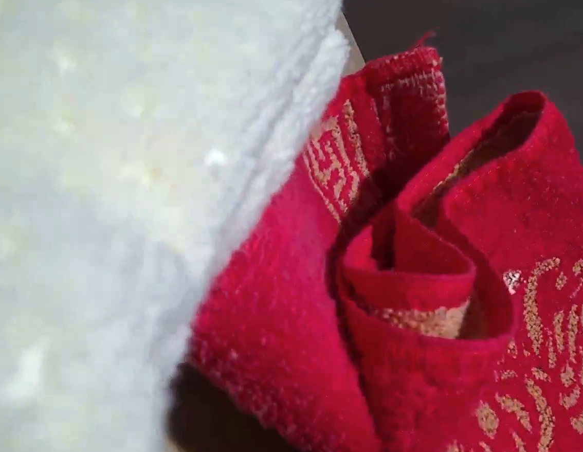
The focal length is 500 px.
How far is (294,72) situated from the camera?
0.095 meters

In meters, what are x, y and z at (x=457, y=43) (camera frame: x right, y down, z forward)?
(0.252, -0.290, 0.778)

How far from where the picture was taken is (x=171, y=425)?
4.49 inches

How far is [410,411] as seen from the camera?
0.103 metres

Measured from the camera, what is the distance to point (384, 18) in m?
0.800

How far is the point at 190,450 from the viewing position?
11.6cm

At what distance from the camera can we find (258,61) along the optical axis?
0.280ft

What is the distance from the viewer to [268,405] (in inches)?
3.82

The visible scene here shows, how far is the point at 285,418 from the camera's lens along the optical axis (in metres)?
0.099

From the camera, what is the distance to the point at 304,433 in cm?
10.0

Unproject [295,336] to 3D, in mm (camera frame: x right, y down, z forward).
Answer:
(0, 20, 95)
